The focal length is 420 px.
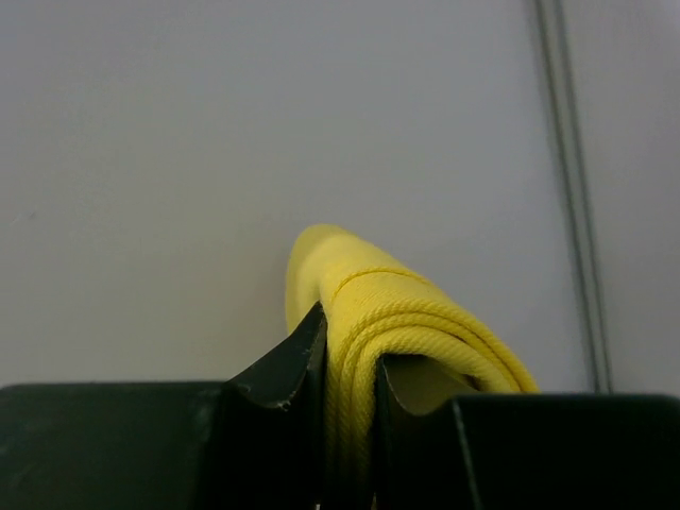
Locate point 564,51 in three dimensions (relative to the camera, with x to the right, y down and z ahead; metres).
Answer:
(0.276, -0.257, 0.517)

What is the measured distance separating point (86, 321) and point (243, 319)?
4.48 inches

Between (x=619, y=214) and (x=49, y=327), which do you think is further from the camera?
(x=619, y=214)

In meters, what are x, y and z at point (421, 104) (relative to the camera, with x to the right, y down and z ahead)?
(0.077, -0.154, 0.422)

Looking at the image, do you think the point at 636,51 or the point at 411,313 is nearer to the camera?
the point at 411,313

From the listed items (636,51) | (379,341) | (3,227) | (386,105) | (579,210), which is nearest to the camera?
(379,341)

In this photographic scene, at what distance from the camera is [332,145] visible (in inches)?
14.64

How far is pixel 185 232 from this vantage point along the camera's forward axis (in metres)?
0.31

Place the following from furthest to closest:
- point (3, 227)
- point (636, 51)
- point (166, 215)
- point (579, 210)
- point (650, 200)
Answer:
point (579, 210), point (650, 200), point (636, 51), point (166, 215), point (3, 227)

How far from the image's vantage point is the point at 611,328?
0.67m

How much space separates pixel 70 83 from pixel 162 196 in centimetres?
8.7

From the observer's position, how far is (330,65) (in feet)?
1.18

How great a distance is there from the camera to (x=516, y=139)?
51.5 centimetres

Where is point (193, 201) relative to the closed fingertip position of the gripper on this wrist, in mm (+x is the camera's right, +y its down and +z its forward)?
(-116, -60, 164)

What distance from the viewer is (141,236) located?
29.6 centimetres

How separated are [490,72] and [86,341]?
1.564 feet

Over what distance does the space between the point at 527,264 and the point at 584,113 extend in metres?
0.21

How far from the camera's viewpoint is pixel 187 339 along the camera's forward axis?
0.32 meters

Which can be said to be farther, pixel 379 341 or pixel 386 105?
pixel 386 105

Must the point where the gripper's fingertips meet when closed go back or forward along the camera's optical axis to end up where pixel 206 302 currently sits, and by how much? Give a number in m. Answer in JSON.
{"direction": "forward", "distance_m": 0.180}

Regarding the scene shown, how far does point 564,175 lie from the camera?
1.898 feet

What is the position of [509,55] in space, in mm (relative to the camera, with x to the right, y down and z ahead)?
(194, -236, 486)

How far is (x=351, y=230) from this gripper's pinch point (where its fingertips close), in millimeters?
251

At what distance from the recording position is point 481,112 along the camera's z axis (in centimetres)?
47.3

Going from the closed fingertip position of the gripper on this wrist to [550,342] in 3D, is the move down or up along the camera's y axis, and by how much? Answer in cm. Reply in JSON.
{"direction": "down", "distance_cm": 11.3}

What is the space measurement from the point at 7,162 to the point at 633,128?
0.63 metres
